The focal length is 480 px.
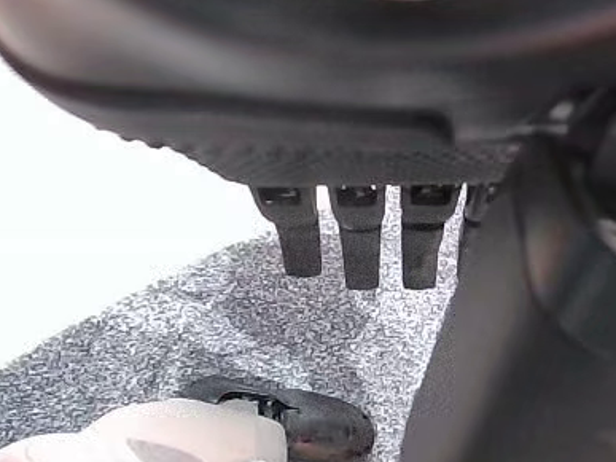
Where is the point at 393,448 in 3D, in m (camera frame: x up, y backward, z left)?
(-0.225, -0.468, -0.089)

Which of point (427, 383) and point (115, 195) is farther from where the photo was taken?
point (115, 195)

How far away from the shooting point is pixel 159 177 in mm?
528

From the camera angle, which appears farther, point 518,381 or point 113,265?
point 113,265

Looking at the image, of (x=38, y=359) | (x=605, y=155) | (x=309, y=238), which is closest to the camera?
(x=605, y=155)

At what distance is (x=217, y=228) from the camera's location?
1.702ft

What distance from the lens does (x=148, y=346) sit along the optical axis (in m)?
0.483

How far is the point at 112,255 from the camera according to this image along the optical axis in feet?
1.658

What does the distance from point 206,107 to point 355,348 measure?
0.450m

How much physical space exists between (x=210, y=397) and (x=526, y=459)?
0.437 metres

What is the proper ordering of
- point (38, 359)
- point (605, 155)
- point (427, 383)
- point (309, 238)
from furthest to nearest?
point (38, 359) → point (309, 238) → point (427, 383) → point (605, 155)

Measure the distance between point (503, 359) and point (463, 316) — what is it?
0.010m

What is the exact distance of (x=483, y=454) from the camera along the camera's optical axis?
5.9cm

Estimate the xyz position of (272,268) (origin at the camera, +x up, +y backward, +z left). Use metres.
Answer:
(-0.040, -0.511, 0.034)

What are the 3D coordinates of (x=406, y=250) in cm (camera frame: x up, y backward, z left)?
(-0.7, -17.2, -3.6)

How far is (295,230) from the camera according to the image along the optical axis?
0.153m

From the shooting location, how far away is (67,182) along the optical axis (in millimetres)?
522

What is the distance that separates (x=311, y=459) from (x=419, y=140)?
435mm

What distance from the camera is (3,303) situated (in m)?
0.488

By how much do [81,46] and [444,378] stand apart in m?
0.062

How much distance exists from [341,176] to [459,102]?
0.101 ft

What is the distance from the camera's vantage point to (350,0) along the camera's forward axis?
0.054 meters
